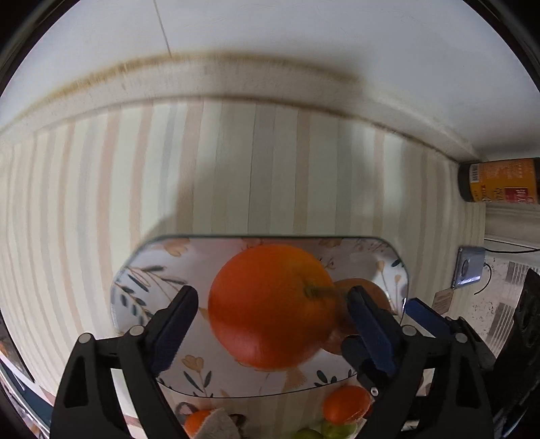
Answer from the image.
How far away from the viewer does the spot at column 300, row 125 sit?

The depth is 16.5 centimeters.

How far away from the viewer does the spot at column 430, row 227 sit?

The depth is 21.0 centimeters.

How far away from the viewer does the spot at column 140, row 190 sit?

The depth is 14.4 centimeters.

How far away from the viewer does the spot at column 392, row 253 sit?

The depth is 16.6 centimeters.

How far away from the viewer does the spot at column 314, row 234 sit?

The depth is 17.7 centimeters.

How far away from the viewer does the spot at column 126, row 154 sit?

The depth is 13.7 centimeters.

